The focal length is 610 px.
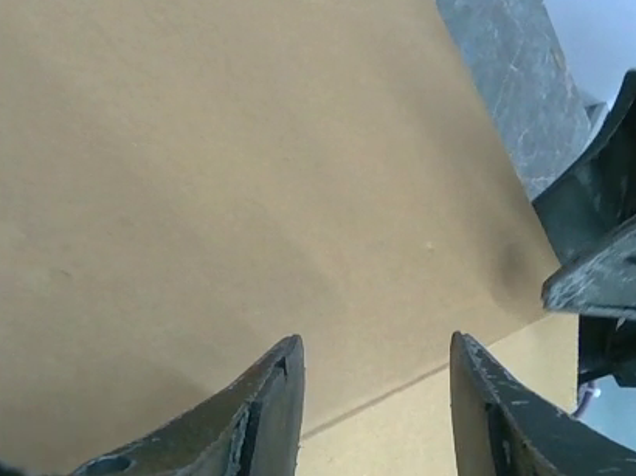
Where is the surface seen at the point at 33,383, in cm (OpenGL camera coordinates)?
(-7.1, -3.7, -15.8)

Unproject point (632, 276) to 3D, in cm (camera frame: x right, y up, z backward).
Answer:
(12.3, -1.5, -22.6)

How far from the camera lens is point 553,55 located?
570 millimetres

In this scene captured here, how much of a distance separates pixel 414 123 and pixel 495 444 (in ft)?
0.660

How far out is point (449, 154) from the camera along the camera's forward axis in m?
0.277

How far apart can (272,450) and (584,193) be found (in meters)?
0.256

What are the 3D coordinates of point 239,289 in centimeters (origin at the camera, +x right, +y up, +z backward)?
(-2.1, -1.4, -17.2)

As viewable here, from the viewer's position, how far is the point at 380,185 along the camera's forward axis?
0.763ft

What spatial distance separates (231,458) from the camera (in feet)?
0.272

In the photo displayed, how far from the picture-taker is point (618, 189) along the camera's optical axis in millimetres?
304

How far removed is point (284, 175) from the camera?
201mm

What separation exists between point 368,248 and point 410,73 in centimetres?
11.2

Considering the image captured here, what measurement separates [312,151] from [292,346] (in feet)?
0.311

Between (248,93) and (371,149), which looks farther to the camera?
(371,149)

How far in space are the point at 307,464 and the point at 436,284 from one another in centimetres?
9.2

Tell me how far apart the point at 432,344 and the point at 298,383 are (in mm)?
87

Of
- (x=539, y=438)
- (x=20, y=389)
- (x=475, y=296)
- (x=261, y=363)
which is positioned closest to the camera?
(x=539, y=438)

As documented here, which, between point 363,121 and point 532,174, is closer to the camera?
point 363,121

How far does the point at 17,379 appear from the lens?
15.7cm

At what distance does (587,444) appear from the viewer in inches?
3.02

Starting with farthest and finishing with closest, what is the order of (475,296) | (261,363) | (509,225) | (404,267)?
(509,225)
(475,296)
(404,267)
(261,363)

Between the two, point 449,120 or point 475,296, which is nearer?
point 475,296

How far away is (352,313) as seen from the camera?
0.637 ft
